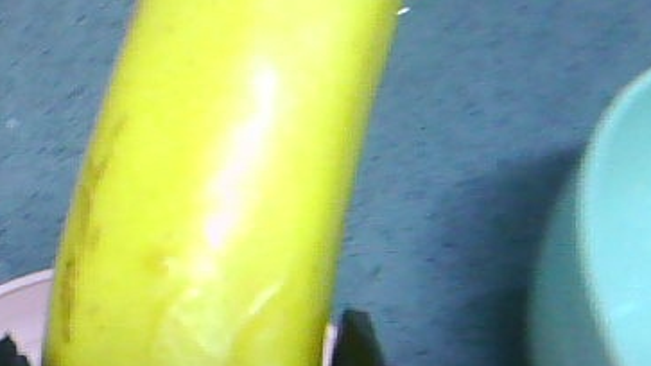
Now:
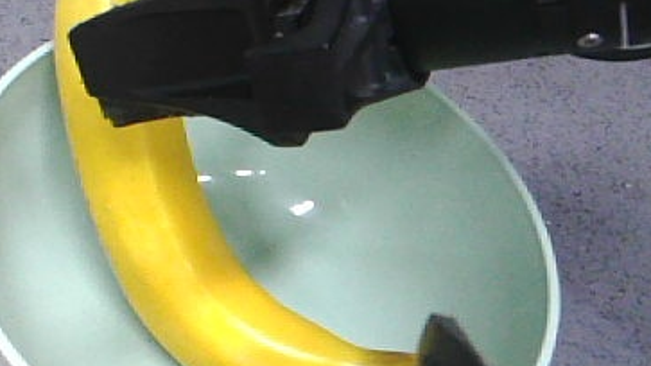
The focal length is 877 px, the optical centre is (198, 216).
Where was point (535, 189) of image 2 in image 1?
out of view
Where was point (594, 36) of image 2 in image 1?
moved
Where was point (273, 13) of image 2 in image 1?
out of view
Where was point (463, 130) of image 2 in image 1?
out of view
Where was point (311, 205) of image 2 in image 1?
out of view
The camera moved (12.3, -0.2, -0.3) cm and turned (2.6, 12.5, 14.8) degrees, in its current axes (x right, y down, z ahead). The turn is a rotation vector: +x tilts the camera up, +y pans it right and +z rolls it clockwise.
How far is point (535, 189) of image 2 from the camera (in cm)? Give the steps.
Match in image 1: out of view, so can't triangulate
Depth by eye ≈ 45.6 cm
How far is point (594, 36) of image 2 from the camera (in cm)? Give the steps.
Match in image 1: it moved, so can't triangulate
Depth by eye ≈ 20.2 cm
